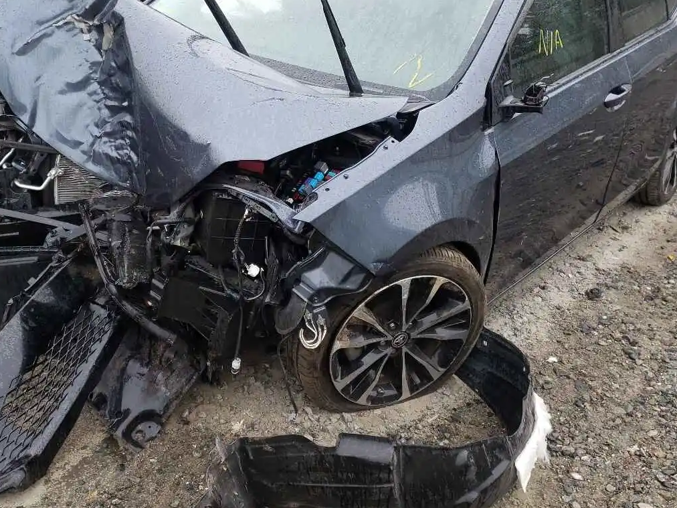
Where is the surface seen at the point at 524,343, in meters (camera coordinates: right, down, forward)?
(0.82, 0.39, 3.57)

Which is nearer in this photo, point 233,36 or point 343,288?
point 343,288

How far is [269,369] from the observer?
3.09m

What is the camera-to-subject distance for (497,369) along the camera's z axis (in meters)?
3.05

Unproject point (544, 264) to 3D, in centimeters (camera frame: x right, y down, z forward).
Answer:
(96, 5, 373)

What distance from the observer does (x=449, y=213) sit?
2676 millimetres

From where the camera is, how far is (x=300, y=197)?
250cm

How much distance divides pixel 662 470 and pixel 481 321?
793mm

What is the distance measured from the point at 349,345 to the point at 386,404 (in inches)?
15.1

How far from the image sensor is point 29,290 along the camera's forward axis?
2.77 metres

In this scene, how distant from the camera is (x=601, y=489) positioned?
2799mm

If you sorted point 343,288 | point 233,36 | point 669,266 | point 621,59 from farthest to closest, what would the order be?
point 669,266 > point 621,59 > point 233,36 > point 343,288

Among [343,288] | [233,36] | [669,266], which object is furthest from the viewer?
[669,266]

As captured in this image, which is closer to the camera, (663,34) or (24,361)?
(24,361)

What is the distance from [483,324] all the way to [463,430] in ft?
1.30

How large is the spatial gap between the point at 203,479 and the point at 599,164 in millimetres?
2259

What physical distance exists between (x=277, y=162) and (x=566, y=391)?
158cm

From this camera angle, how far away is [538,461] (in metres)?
2.87

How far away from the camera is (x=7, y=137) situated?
9.81ft

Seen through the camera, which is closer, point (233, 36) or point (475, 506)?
point (475, 506)

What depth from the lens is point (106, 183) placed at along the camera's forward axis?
2626mm

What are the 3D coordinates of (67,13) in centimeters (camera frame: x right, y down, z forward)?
(-104, -92, 288)

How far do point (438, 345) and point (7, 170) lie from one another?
1.75m
